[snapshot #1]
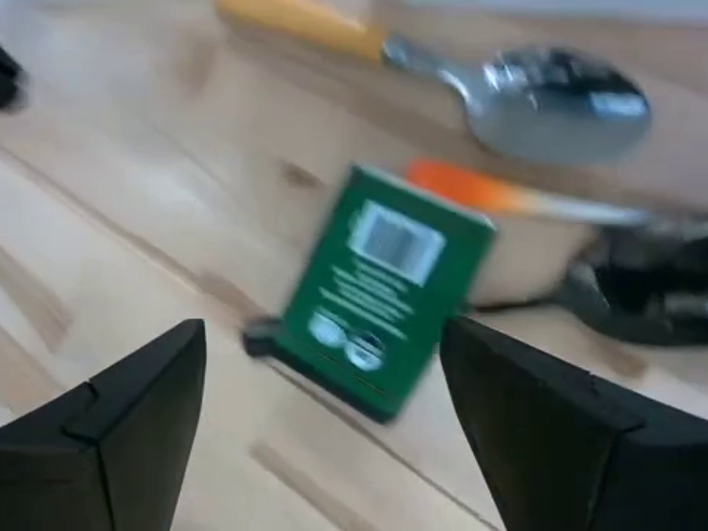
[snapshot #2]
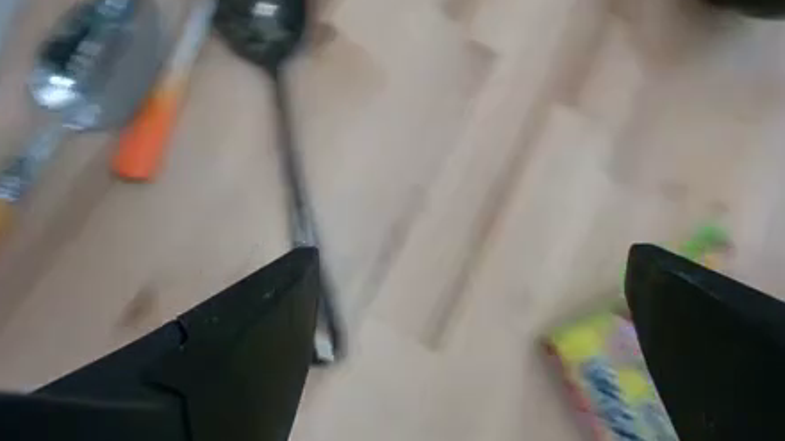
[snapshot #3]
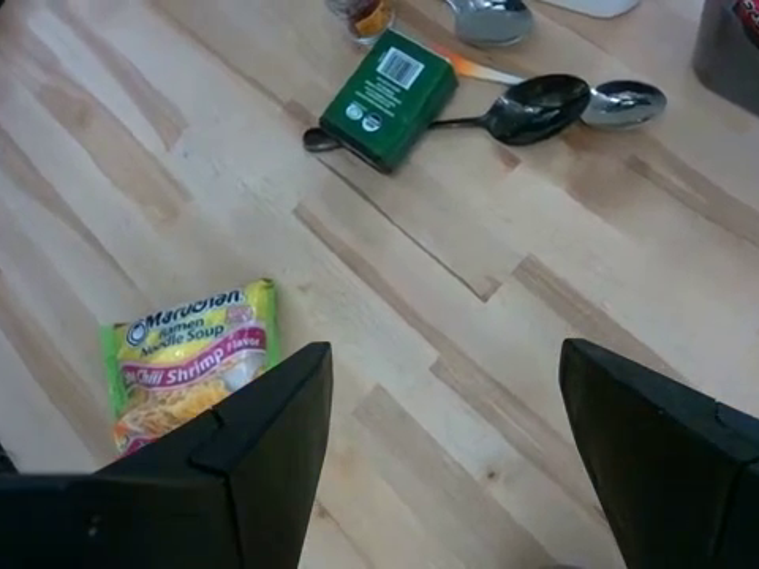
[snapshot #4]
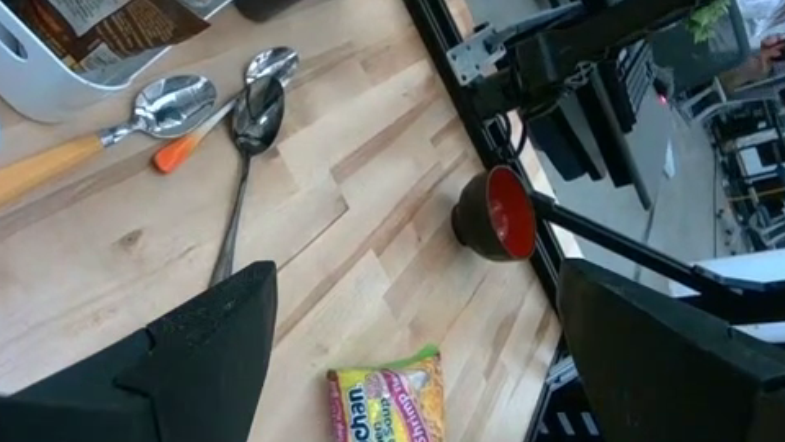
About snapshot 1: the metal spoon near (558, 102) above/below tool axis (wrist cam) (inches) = 2.0 up
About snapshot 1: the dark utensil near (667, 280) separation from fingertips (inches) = 4.6
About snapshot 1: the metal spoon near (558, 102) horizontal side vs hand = right
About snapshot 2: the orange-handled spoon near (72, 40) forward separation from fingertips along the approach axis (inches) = 5.1
